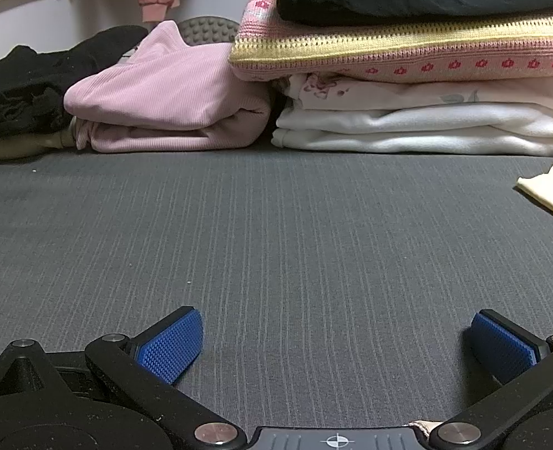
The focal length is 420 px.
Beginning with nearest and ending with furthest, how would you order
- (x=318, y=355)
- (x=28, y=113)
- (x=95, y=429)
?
(x=95, y=429)
(x=318, y=355)
(x=28, y=113)

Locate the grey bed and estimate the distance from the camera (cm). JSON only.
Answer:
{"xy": [282, 229], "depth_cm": 18.9}

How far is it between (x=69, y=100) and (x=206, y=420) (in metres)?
0.25

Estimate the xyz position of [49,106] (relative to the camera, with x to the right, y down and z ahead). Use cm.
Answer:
(-16.3, -8.0, 24.6)

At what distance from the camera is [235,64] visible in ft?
0.72

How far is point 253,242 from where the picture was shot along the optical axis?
18.2cm

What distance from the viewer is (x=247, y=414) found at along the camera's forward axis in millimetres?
113

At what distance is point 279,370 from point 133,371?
58mm

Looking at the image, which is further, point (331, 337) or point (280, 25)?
point (280, 25)

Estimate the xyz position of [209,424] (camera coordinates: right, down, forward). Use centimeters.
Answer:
(-1.3, 3.6, 6.7)

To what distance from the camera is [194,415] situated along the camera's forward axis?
0.07 m

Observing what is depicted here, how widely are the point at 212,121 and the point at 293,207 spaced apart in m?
0.08

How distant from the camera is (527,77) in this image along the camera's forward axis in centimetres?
20.6

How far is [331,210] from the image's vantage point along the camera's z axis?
7.87 inches

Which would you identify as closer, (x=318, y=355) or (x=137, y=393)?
(x=137, y=393)

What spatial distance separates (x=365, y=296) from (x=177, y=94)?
0.550 ft

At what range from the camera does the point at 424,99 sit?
0.22m

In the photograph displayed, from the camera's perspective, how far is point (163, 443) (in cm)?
5.8
